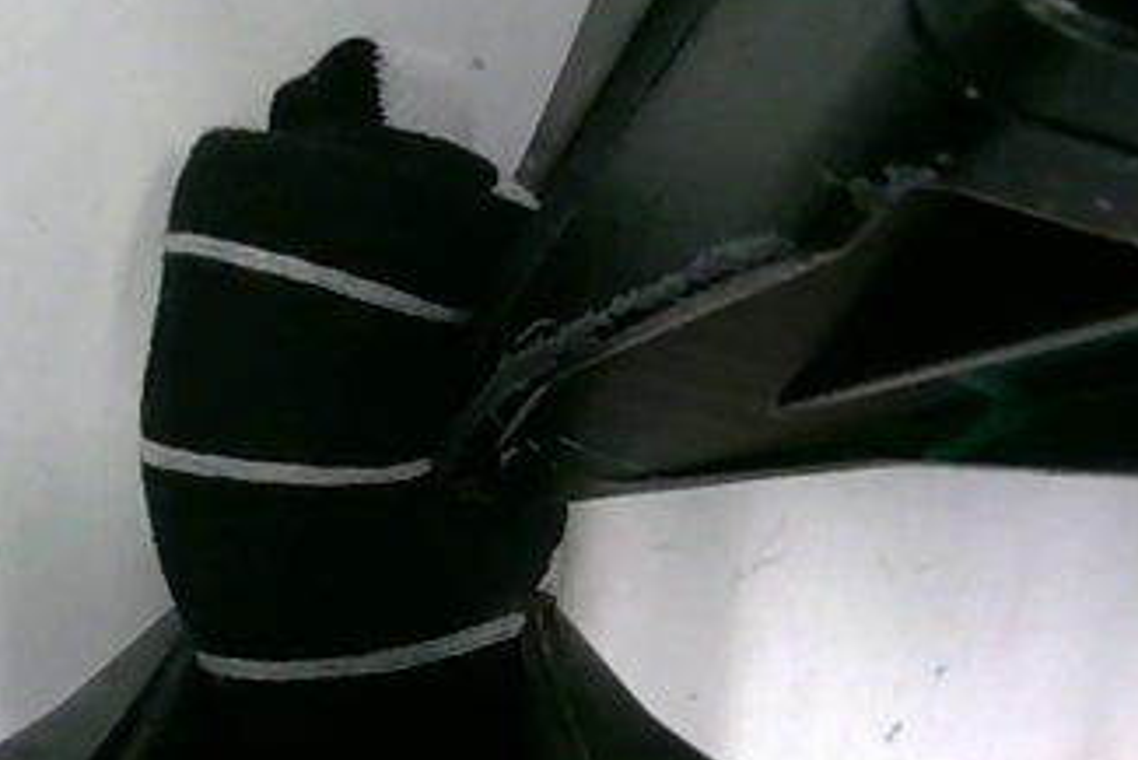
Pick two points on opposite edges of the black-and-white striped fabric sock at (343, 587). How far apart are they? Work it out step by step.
Physical size ≈ 3.5 cm
Opposite edges: (176, 605), (549, 567)
Size in pixels = √((549 − 176)² + (605 − 567)²) = 375 px
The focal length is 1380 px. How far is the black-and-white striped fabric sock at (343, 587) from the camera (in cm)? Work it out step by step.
Distance = focal length × physical size ÷ size in pixels = 1380 × 3.5 ÷ 375 = 12.9 cm
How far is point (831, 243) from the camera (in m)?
0.068
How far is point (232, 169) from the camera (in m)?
0.115
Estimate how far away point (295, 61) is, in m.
0.134
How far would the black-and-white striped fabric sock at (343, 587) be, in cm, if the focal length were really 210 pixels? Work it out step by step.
Distance = focal length × physical size ÷ size in pixels = 210 × 3.5 ÷ 375 = 2.0 cm
